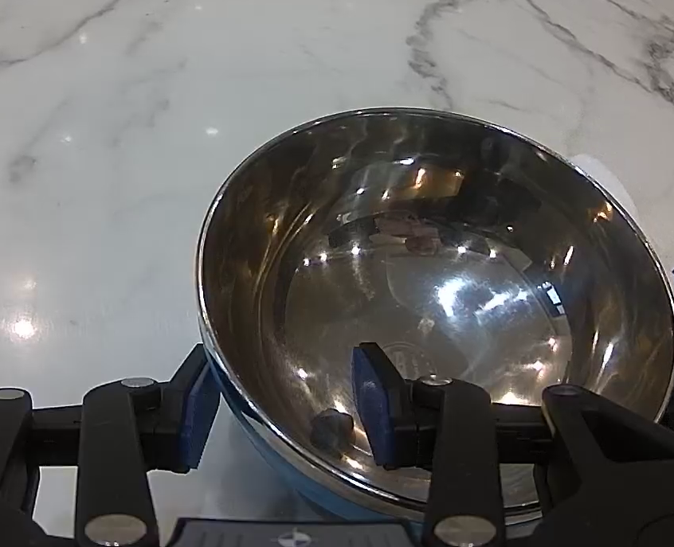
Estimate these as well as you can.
Give me the depth of the marble worktop near [1, 133]. Give it in metres.
0.265

Check which of the steel bowl near [432, 300] and the spot at pixel [31, 165] is farther from the camera.
spot at pixel [31, 165]

the depth at the spot at pixel [457, 484]? Give it in metres.
0.074

Compute the depth of the spot at pixel [60, 474] in camera coordinates. Give it in metres.
0.162

Which is the more faraway one, the spot at pixel [450, 472] or the spot at pixel [27, 240]?
spot at pixel [27, 240]

Guess how far the spot at pixel [104, 349] is from the lens. Give it in metres.
0.200

How far apart, point to point, are the marble worktop near [1, 133] and the spot at pixel [27, 240]? Give it in metres.
0.082

